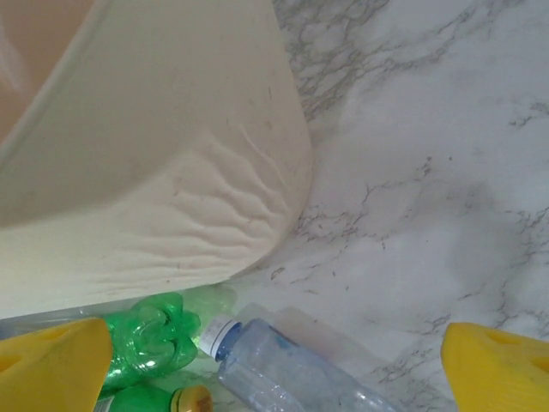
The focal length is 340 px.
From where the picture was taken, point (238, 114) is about five inches away.
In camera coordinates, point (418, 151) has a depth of eleven inches.
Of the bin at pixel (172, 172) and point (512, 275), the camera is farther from point (512, 275).
